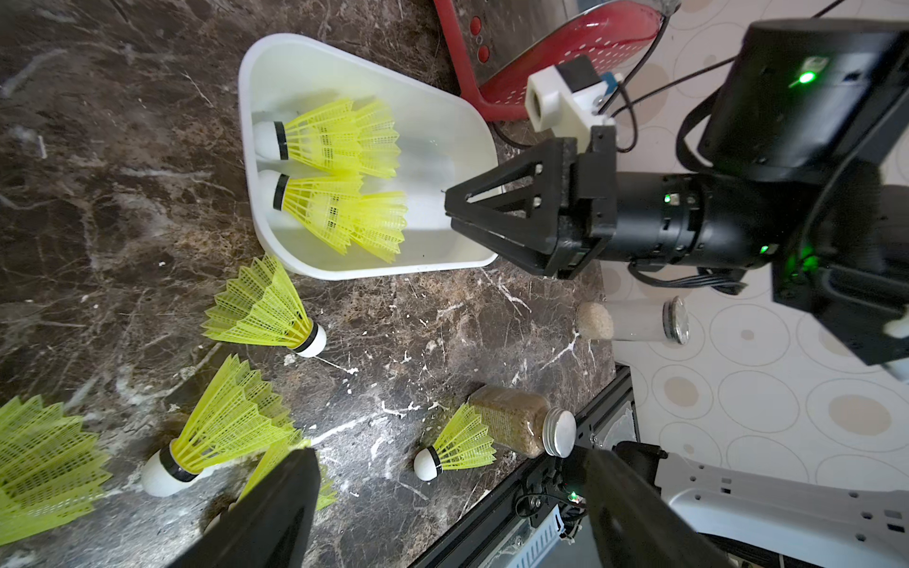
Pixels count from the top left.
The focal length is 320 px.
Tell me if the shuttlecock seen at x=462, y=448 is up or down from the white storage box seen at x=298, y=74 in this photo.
Down
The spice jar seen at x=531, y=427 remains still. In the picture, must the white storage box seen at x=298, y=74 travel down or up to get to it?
Down
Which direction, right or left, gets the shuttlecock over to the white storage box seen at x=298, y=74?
Left
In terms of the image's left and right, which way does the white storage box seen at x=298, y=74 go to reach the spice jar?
Right
